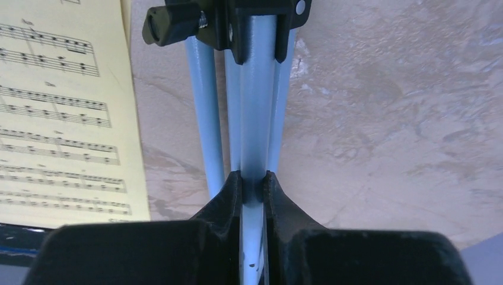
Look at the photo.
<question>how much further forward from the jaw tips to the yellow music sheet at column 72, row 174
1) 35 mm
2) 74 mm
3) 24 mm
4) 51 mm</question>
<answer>4) 51 mm</answer>
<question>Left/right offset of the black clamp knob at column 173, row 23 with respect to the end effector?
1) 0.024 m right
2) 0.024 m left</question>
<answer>2) 0.024 m left</answer>
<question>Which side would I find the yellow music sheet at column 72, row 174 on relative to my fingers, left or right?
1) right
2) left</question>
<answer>2) left</answer>
